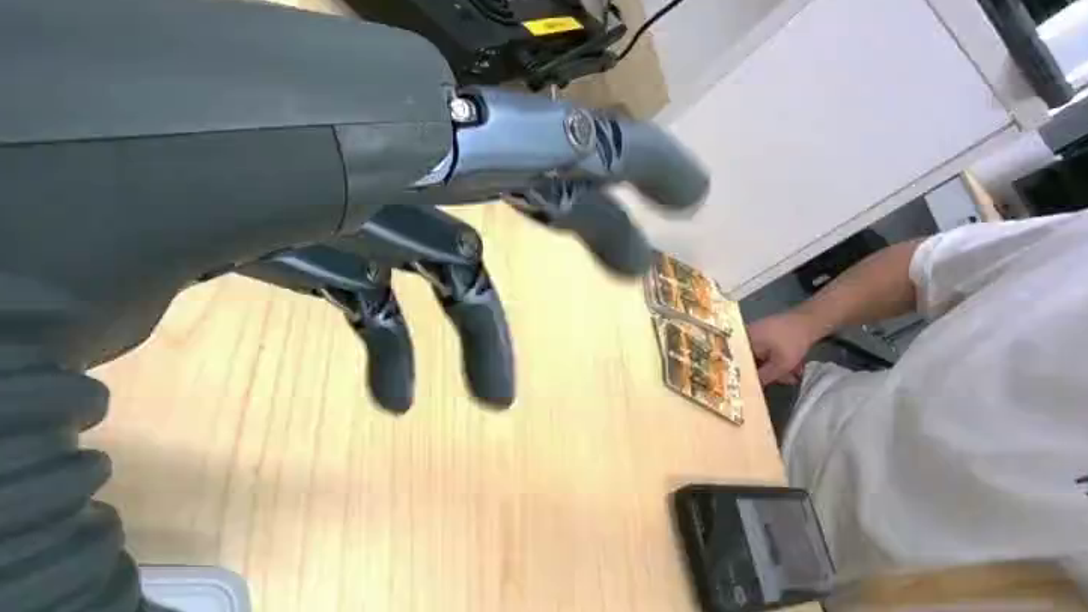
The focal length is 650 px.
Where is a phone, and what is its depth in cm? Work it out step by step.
Location: (757, 549)
Endpoints: (739, 484), (770, 611)
Size in the image = sqrt((770 - 739)**2 + (611 - 484)**2) = 131 px
True size ~ 7.8 cm
Depth = focal length * true size / size in the image = 650 * 7.8 / 131 = 38.7 cm
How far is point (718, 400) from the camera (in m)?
0.475
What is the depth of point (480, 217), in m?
0.392
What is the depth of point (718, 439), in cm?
46.2
